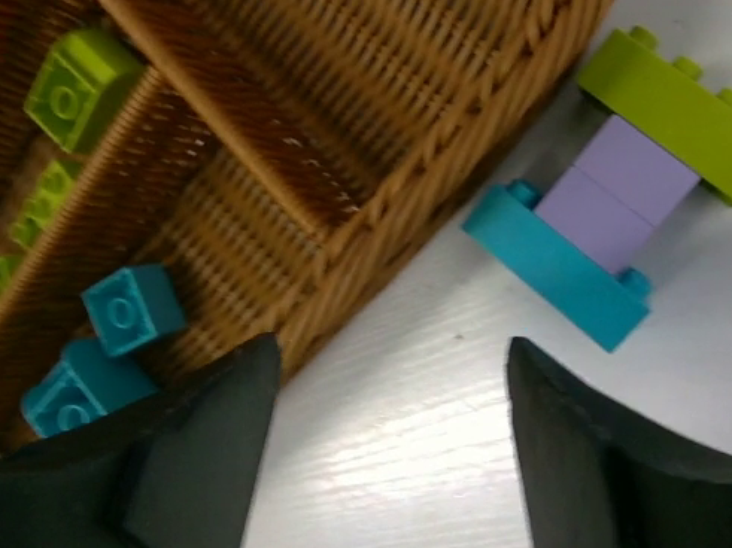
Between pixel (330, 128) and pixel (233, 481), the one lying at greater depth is pixel (330, 128).
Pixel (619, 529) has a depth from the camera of 6.7 cm.
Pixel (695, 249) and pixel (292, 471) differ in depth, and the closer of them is pixel (695, 249).
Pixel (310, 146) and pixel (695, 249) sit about 14.6 cm from each other.
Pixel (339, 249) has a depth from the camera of 18.0 cm.
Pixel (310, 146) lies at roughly 23.2 cm from the camera.
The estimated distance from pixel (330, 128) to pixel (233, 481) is 15.5 cm.
